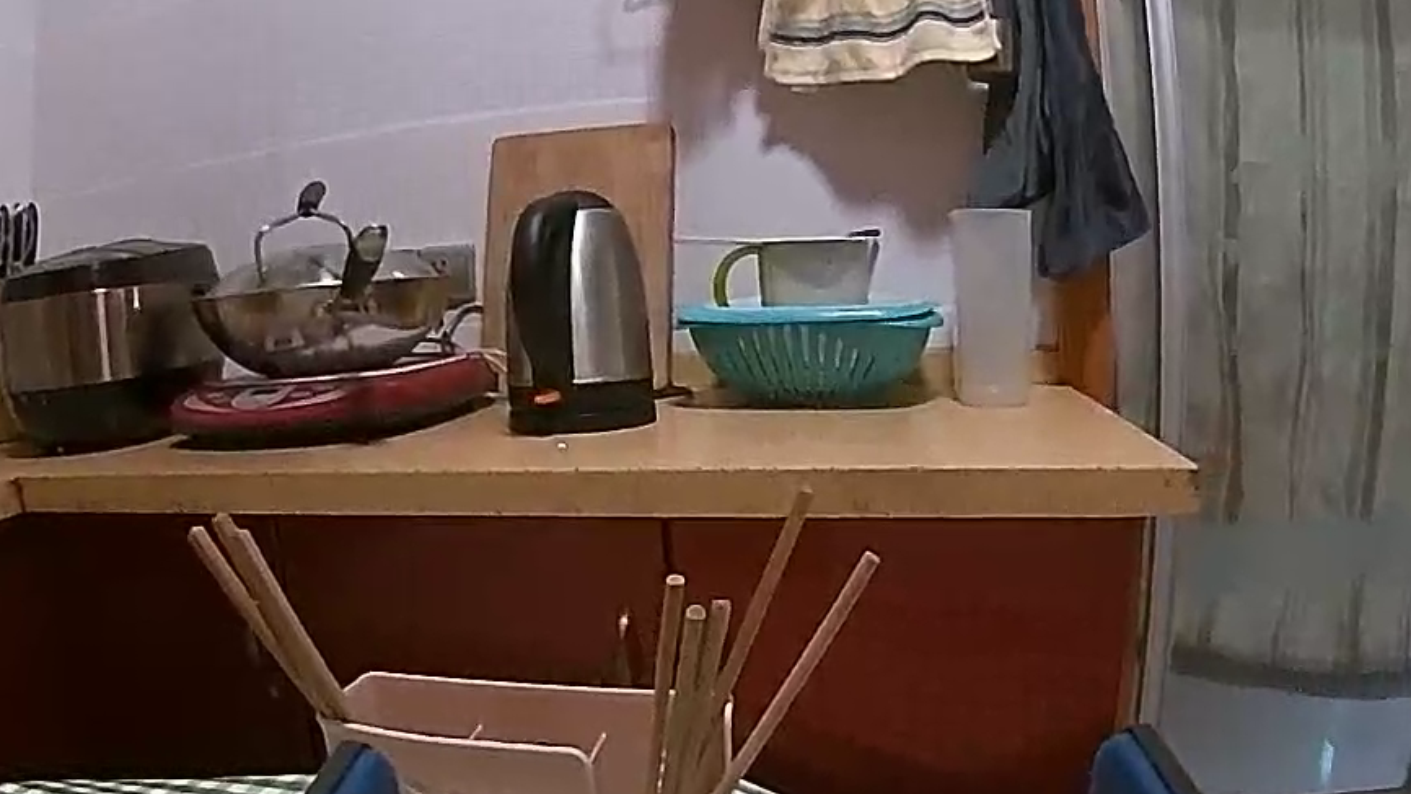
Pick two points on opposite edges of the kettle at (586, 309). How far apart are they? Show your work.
Actual size ≈ 13.4 cm
Endpoints: (507, 315), (646, 305)
Apparent size = √((646 − 507)² + (315 − 305)²) = 139 px
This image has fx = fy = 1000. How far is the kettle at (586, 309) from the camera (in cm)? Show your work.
Depth = focal length × actual size ÷ apparent size = 1000 × 13.4 ÷ 139 = 96.4 cm
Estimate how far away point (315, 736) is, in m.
0.859
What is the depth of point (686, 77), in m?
1.237
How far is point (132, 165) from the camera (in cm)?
136.3
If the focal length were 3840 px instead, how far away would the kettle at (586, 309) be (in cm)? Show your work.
Depth = focal length × actual size ÷ apparent size = 3840 × 13.4 ÷ 139 = 370.2 cm
